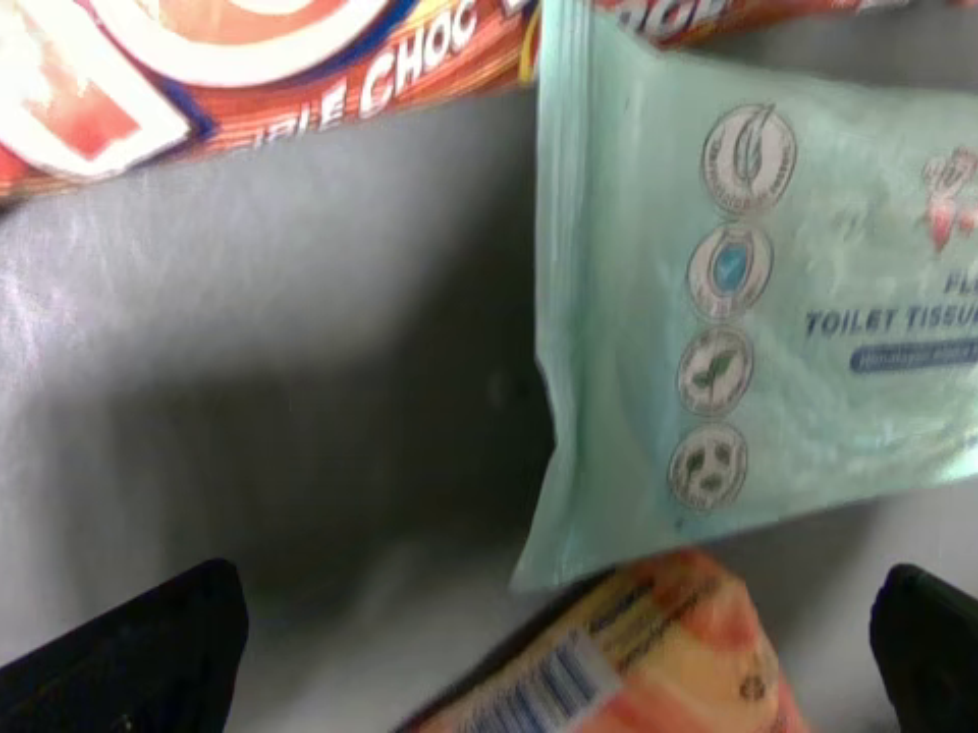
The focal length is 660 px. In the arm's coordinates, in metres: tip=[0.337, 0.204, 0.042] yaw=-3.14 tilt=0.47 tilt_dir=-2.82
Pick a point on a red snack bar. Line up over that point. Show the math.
Red snack bar: at (64, 90)
Going straight down, the gripper lands at: (521, 565)
Gap right in the picture ~ -0.048 m
Gap up in the picture ~ 0.067 m
Picture right, in the arm's axes = (cos(yaw), sin(yaw)) = (cos(-3.14), sin(-3.14)) = (-1.000, -0.002)
Picture up, in the arm's axes = (-sin(yaw), cos(yaw)) = (0.002, -1.000)
Move = gap right * picture right + gap up * picture up = -0.048 * (-1.000, -0.002) + 0.067 * (0.002, -1.000) = (0.048, -0.067) m
Goal = tip + move = (0.337, 0.204) + (0.048, -0.067) = (0.385, 0.137) m
Length of the move = sqrt(0.048**2 + (-0.067)**2) = 0.082 m
Lined up already (within 0.02 m)? 0.082 >= 0.02, so no
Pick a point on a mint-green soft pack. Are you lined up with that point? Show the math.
Mint-green soft pack: at (824, 243)
Going straight down, the gripper lands at: (521, 565)
Gap right in the picture ~ 0.045 m
Gap up in the picture ~ 0.049 m
Picture right, in the arm's axes = (cos(yaw), sin(yaw)) = (cos(-3.14), sin(-3.14)) = (-1.000, -0.002)
Picture up, in the arm's axes = (-sin(yaw), cos(yaw)) = (0.002, -1.000)
Move = gap right * picture right + gap up * picture up = 0.045 * (-1.000, -0.002) + 0.049 * (0.002, -1.000) = (-0.045, -0.049) m
Goal = tip + move = (0.337, 0.204) + (-0.045, -0.049) = (0.292, 0.155) m
Length of the move = sqrt((-0.045)**2 + (-0.049)**2) = 0.067 m
Lined up (within 0.02 m)? 0.067 >= 0.02, so no
